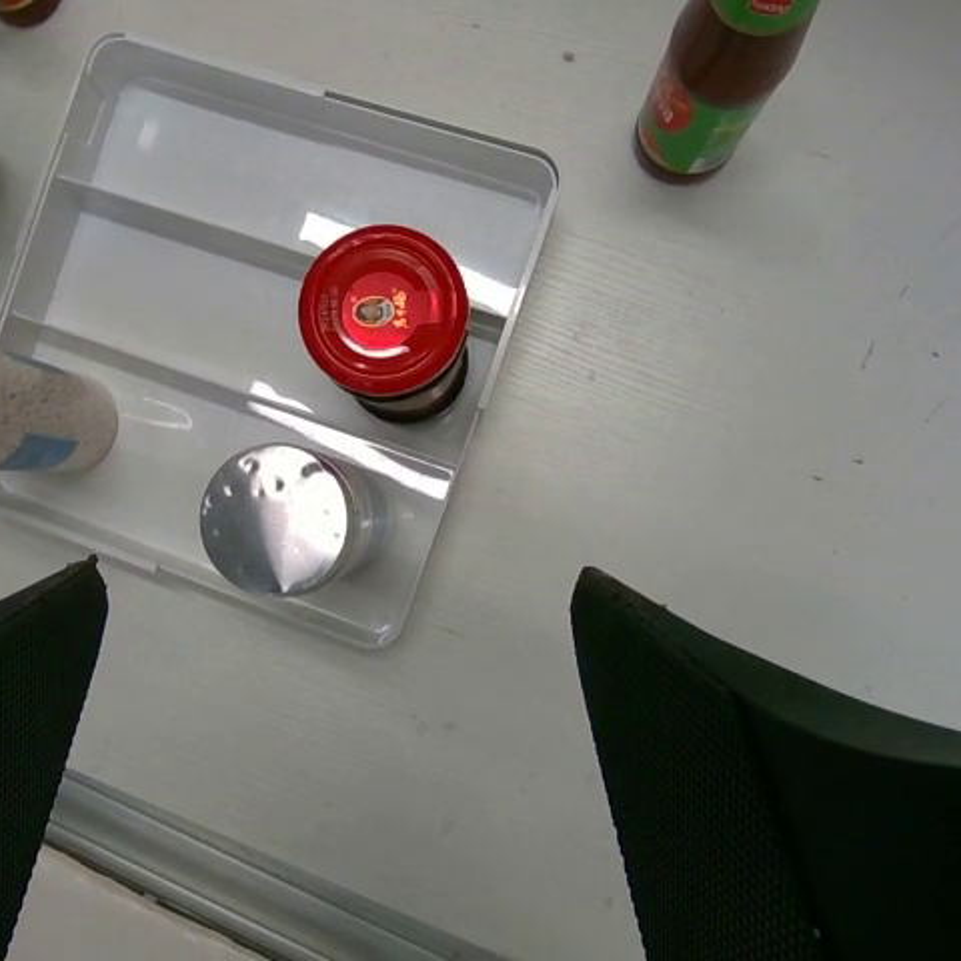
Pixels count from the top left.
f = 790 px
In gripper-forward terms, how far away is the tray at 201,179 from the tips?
34.5 centimetres
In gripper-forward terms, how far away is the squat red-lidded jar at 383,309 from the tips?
16.3 centimetres
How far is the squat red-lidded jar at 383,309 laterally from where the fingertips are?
right by 1.1 centimetres
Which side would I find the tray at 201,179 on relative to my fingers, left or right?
left
